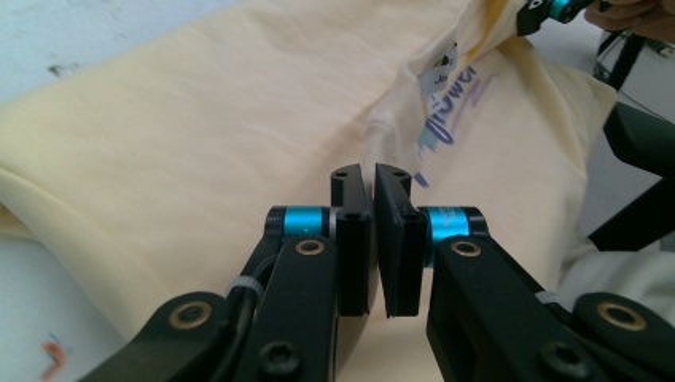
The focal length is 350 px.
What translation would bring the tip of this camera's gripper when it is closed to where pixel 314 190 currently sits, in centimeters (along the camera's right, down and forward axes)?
(-2.1, -0.2, 5.4)

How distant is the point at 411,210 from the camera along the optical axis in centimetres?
8.4

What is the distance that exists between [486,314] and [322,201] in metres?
0.113

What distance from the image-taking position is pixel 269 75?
199 mm

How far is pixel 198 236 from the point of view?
0.136m

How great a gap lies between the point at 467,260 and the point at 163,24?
0.219m

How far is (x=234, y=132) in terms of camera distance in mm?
171

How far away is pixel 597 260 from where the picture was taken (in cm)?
32.3

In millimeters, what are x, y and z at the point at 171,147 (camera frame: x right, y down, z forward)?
(-75, -20, 155)

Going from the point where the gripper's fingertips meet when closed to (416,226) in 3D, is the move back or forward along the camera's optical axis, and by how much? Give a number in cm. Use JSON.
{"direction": "back", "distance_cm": 3.1}

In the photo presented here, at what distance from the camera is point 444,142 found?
0.210 metres

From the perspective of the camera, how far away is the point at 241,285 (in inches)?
2.64

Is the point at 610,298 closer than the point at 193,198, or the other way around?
the point at 610,298

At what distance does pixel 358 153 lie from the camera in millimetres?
186

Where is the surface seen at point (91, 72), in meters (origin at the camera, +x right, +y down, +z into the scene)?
(-0.119, -0.057, 0.165)

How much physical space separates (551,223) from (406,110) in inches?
3.96

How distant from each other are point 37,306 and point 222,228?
0.065 m

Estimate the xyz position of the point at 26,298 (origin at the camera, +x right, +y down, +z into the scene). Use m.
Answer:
(-0.106, 0.037, 0.117)

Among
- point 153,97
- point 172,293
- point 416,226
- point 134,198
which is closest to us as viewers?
point 416,226

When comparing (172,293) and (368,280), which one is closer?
(368,280)

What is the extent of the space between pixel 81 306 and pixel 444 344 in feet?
0.399

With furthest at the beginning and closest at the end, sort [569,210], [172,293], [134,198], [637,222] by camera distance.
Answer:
[637,222], [569,210], [134,198], [172,293]

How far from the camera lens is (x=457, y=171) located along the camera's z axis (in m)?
0.199

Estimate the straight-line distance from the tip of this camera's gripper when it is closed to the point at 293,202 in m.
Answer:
0.056

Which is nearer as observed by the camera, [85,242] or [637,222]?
[85,242]

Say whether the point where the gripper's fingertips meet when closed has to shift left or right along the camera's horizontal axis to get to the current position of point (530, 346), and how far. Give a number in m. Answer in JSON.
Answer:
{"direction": "right", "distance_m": 0.018}

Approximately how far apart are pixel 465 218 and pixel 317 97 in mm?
137
